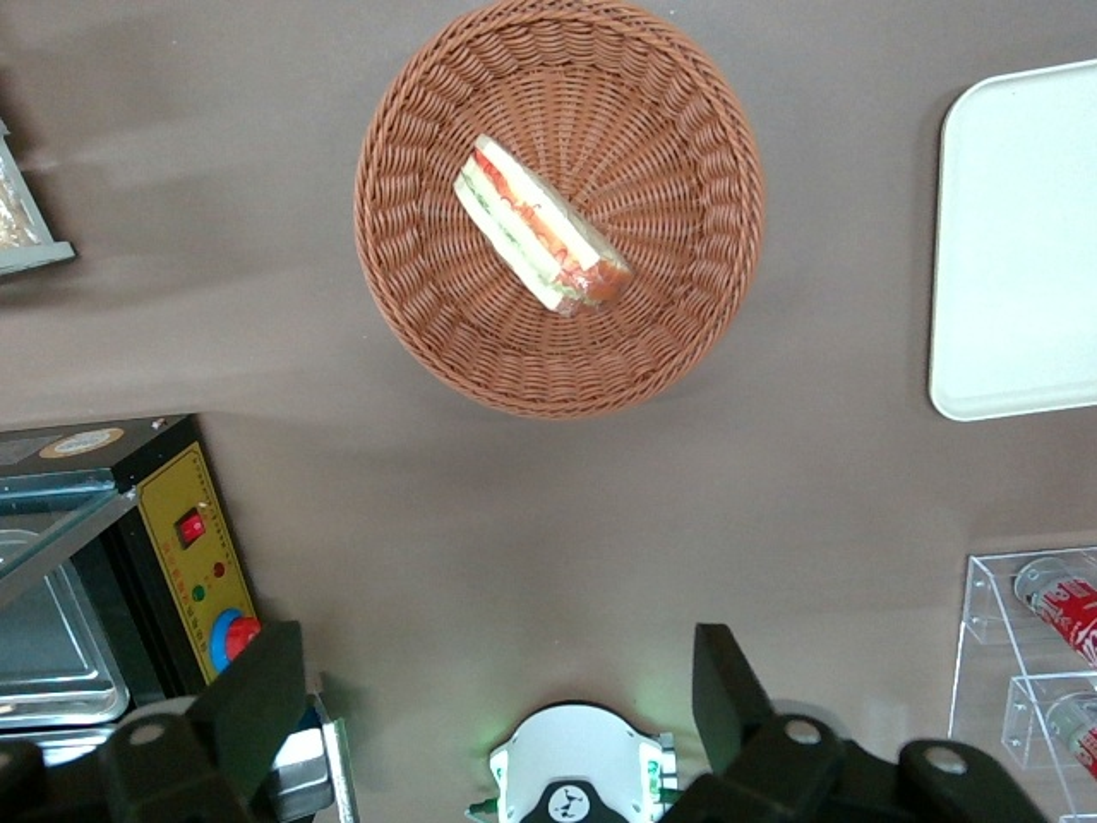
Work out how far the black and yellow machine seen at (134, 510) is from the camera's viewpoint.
50.6 centimetres.
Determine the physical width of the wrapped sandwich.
5.3 centimetres.
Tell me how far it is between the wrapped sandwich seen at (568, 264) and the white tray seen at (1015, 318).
38.7 centimetres.
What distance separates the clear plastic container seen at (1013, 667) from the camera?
66.6 centimetres.
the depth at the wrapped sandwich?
41.5 centimetres.
